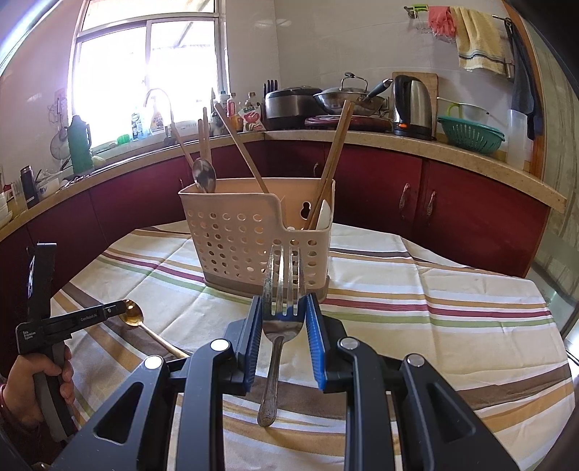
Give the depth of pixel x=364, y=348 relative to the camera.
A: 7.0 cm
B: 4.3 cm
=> A
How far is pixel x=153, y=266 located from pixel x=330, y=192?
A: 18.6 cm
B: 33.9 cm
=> B
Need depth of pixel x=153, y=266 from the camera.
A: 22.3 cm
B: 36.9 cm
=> B
